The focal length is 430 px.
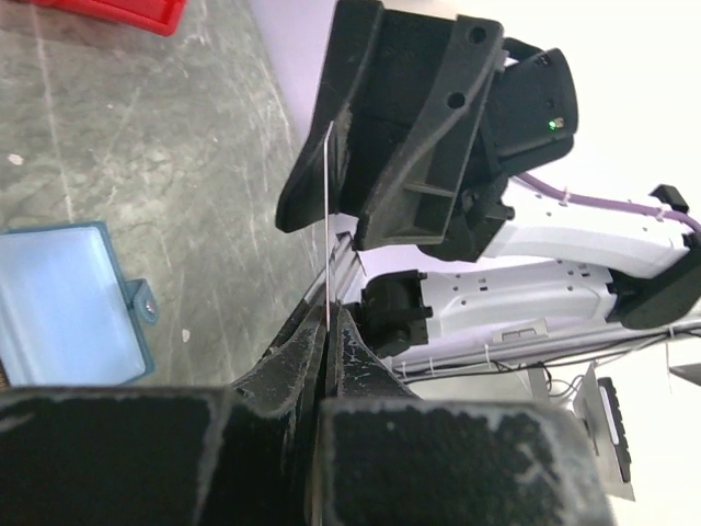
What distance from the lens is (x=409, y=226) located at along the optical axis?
7.60 inches

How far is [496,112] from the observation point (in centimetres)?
26.3

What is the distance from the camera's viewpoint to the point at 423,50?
0.635 ft

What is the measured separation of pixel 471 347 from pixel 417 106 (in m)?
0.68

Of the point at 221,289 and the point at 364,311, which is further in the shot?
the point at 364,311

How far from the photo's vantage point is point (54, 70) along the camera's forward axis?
0.28 m

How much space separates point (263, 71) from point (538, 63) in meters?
0.46

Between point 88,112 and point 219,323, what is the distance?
190 mm

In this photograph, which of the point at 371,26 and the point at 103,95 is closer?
the point at 371,26

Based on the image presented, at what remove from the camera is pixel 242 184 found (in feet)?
1.56

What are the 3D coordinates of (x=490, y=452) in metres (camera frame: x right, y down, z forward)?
(0.010, 0.014, 0.032)

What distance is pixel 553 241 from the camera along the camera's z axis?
14.15 inches

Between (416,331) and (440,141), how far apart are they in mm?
307

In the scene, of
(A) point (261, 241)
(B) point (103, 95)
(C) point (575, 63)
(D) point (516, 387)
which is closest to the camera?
(B) point (103, 95)

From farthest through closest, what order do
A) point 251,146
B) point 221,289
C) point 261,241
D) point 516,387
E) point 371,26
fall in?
point 516,387 > point 251,146 > point 261,241 > point 221,289 > point 371,26

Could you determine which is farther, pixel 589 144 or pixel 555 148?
pixel 589 144

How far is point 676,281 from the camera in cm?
37.7

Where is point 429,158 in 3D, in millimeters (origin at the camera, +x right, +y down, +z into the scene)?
(35, -47, 187)

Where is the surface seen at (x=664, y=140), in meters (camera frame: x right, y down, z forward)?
(0.464, -0.184, 0.625)

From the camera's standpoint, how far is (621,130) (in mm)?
631

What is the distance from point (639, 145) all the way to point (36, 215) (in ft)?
2.43

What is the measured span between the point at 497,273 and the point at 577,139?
325mm

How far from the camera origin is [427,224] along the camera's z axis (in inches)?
7.92
